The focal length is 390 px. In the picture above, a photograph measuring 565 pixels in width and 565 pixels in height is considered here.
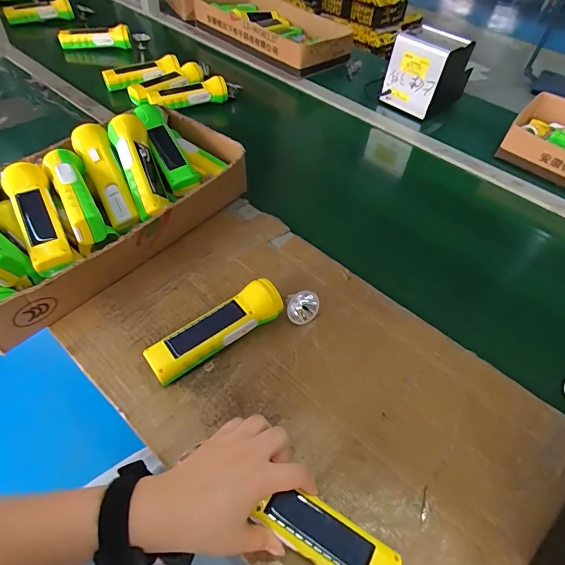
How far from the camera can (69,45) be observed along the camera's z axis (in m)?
0.934

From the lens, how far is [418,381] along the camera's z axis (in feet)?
1.508

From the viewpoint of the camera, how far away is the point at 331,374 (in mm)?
461

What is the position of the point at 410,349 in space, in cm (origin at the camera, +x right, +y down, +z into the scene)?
(15.9, 8.3, 48.7)

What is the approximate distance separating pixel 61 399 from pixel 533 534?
4.563 feet

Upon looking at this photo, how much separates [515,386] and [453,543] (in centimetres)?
19.4

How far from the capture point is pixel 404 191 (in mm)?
1041

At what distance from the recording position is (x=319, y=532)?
328mm

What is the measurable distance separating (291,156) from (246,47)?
0.296 m

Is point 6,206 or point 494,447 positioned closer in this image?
point 494,447

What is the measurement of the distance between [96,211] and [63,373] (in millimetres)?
1090

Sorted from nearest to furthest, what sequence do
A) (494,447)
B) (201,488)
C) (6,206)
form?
1. (201,488)
2. (494,447)
3. (6,206)

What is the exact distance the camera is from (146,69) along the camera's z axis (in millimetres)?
839

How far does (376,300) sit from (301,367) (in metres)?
0.145

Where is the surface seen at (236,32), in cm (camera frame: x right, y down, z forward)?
(-12.0, -65.0, 101.1)

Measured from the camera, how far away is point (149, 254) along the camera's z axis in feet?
1.755

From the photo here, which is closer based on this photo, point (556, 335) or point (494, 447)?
point (494, 447)

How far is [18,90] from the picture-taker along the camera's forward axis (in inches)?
31.44

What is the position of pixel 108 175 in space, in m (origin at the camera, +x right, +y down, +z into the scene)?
(-0.239, -0.147, 0.536)

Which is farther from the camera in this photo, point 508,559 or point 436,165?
point 436,165

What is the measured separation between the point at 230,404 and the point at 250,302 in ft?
0.385

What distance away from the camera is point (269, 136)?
1000mm

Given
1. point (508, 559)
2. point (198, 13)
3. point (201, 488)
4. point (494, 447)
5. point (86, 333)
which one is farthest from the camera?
point (198, 13)
